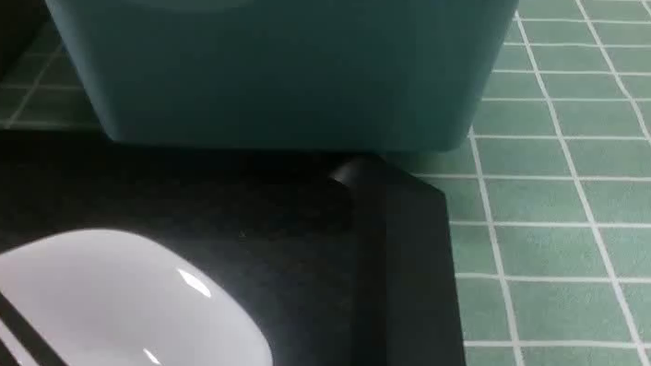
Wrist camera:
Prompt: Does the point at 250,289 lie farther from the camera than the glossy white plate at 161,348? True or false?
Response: true

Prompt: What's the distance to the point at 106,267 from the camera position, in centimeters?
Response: 30.2

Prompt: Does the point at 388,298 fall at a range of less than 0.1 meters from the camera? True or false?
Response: false

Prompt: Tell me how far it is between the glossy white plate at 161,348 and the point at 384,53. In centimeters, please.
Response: 15.3

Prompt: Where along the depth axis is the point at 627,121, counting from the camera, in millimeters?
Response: 462

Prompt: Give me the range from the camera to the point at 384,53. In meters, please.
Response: 0.359

